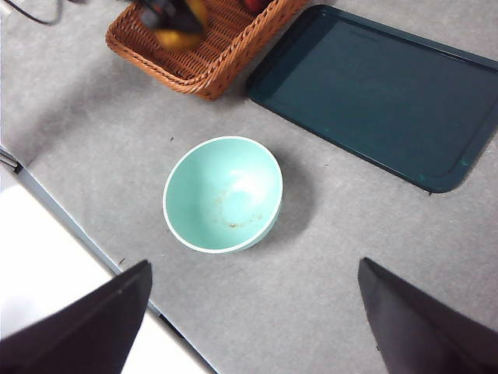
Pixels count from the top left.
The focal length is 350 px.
Operator check: the basket at 205,47 left or right of TCP?
left
Before approaching the dark flat tray at 385,93, how far must I move horizontally and vertically to be lined up in inches?
5.7 right / 1.1 up
To center the gripper's aim on the basket at 205,47, which vertical direction in the camera picture?
up
how far forward must the claw go to be level with the dark flat tray at 385,93
[inches]
11.6
By how much should the gripper move forward to bring its tips level with the basket at 205,47 in inches?
16.2
